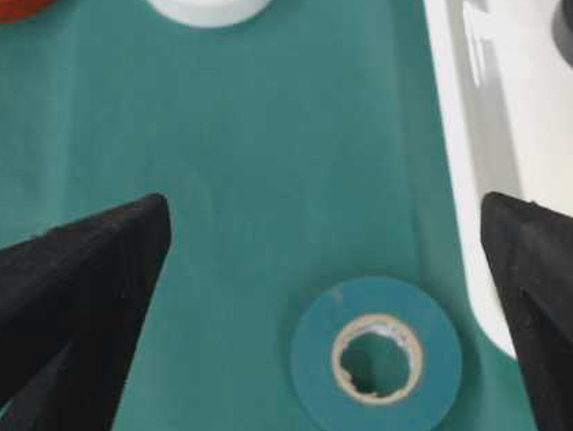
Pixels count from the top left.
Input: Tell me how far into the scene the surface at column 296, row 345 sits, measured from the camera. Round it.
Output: around 0.37 m
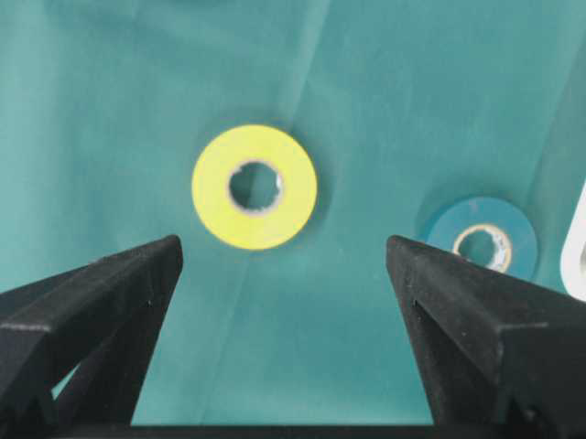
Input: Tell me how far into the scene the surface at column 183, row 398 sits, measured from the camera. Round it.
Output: around 0.38 m
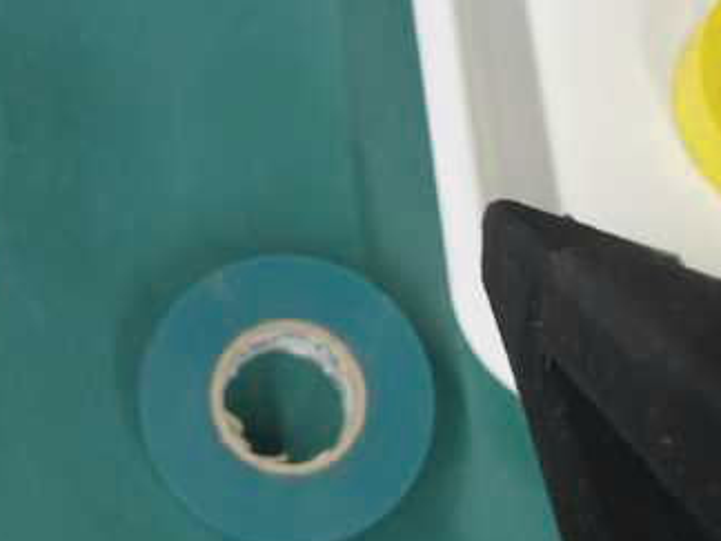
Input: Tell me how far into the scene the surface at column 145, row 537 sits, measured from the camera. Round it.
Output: around 0.34 m
